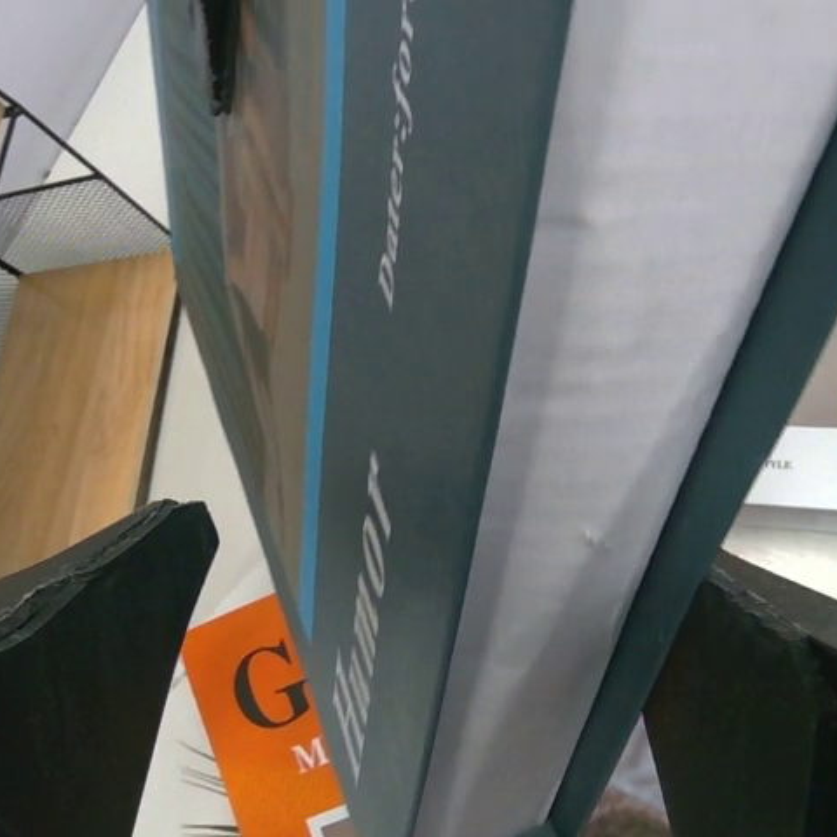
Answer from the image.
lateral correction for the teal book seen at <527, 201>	right 1.2 cm
